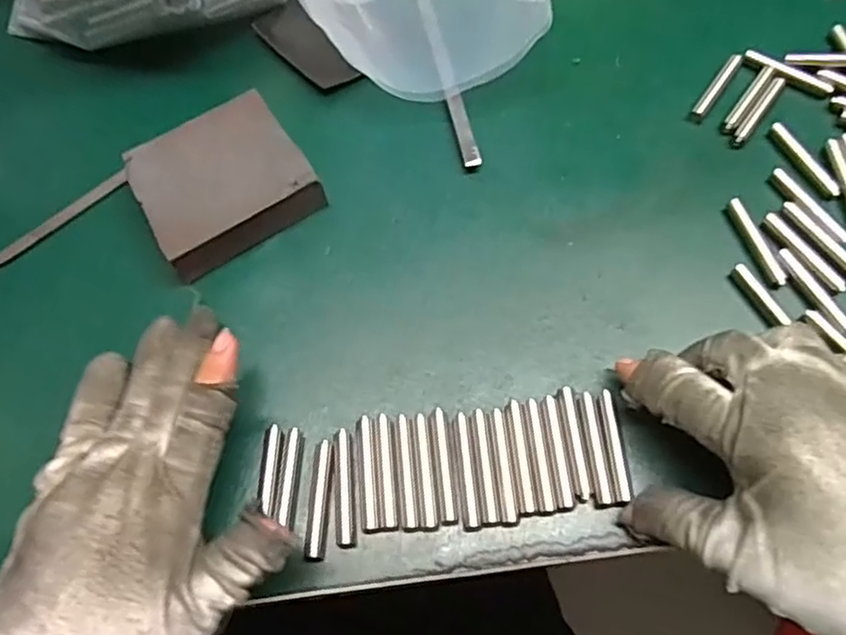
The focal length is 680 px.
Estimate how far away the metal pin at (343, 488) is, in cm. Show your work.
Endpoints: (341, 428), (346, 547)
True size: about 5.0 cm
Size in the image = sqrt((346 - 341)^2 + (547 - 428)^2) = 119 px
Depth = focal length * true size / size in the image = 680 * 5.0 / 119 = 28.6 cm
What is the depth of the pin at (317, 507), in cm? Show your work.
Endpoints: (324, 439), (313, 561)
True size: about 5.2 cm
Size in the image = sqrt((324 - 313)^2 + (561 - 439)^2) = 122 px
Depth = focal length * true size / size in the image = 680 * 5.2 / 122 = 29.0 cm
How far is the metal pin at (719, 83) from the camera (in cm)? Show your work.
Endpoints: (740, 54), (694, 117)
True size: about 4.2 cm
Size in the image = sqrt((740 - 694)^2 + (117 - 54)^2) = 78 px
Depth = focal length * true size / size in the image = 680 * 4.2 / 78 = 36.6 cm
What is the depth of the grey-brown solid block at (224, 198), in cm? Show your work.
Endpoints: (149, 226), (294, 143)
True size: about 8.5 cm
Size in the image = sqrt((294 - 149)^2 + (226 - 143)^2) = 167 px
Depth = focal length * true size / size in the image = 680 * 8.5 / 167 = 34.6 cm
